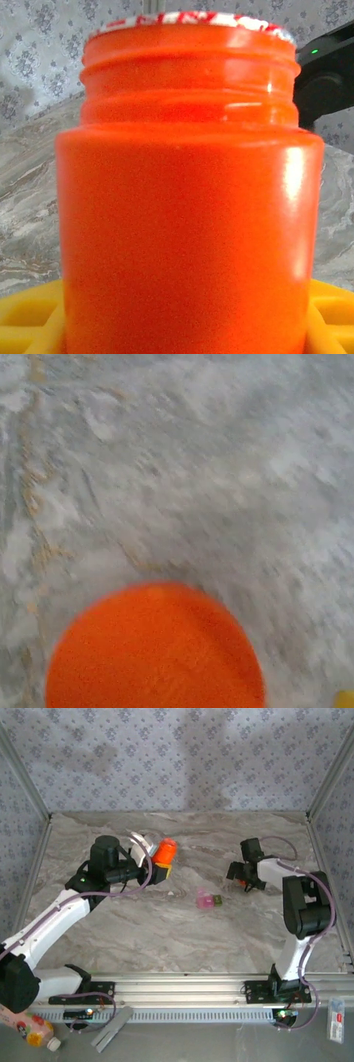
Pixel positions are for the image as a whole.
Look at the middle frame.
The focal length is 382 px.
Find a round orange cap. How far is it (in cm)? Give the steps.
Position in the image: (155, 689)
Edges: (46, 692), (265, 692)
Span in the image = 265 − 46 = 219 px
Actual span ≈ 5.0 cm
Distance = focal length × actual span / span in the image = 382 × 5.0 / 219 = 8.7 cm
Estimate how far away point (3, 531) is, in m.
0.107
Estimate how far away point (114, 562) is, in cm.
10.4
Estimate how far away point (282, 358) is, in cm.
9.7
